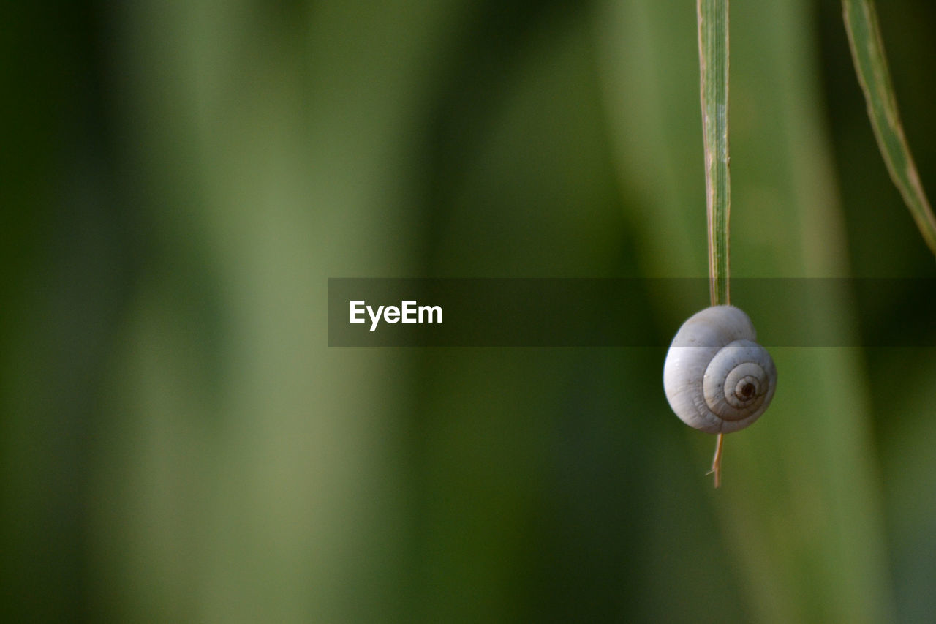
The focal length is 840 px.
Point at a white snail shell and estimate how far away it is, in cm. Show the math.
Location: (718, 371)
Opposite edges: (714, 306), (722, 432)
Apparent size = √((722 - 714)² + (432 - 306)²) = 126 px
True size ≈ 1.3 cm
Distance from the camera = focal length · true size / apparent size = 840 · 1.3 / 126 = 8.7 cm
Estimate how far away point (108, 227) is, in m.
0.117
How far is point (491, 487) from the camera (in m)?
0.117
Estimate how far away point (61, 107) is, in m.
0.113
